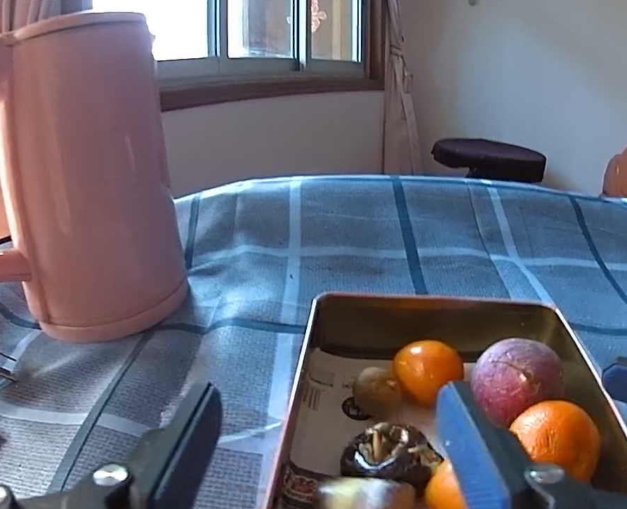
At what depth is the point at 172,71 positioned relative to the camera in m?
1.189

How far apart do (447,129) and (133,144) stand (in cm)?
250.9

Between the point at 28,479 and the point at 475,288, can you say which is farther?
the point at 475,288

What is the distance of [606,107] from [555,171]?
0.520 metres

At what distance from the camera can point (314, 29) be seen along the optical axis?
1870 mm

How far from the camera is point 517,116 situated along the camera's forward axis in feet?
7.345

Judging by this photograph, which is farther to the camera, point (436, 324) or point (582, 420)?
point (436, 324)

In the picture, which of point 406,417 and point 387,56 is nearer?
point 406,417

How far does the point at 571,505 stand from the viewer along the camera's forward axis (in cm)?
5.9

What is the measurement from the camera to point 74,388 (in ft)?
0.757

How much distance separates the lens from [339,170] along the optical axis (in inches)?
82.99

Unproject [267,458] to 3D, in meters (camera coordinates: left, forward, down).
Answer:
(0.023, 0.191, 0.098)

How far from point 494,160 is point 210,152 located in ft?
4.442

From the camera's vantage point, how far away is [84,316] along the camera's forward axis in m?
0.275

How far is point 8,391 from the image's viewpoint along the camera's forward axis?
0.218m

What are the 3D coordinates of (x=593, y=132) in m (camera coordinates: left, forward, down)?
(-1.596, 2.017, -0.729)

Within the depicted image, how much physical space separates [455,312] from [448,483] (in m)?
0.123
